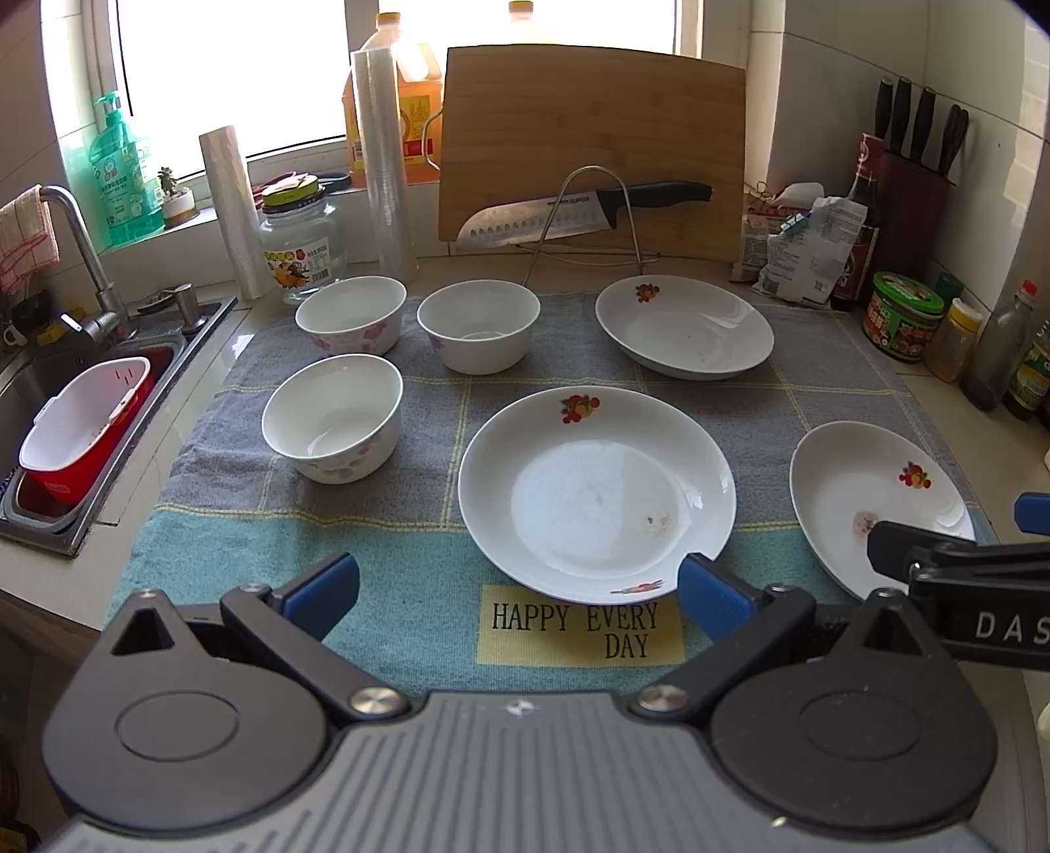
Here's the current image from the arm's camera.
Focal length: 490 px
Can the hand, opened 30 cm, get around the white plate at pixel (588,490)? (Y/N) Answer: Y.
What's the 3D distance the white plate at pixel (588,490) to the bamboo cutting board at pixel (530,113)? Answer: I get 42.8 cm.
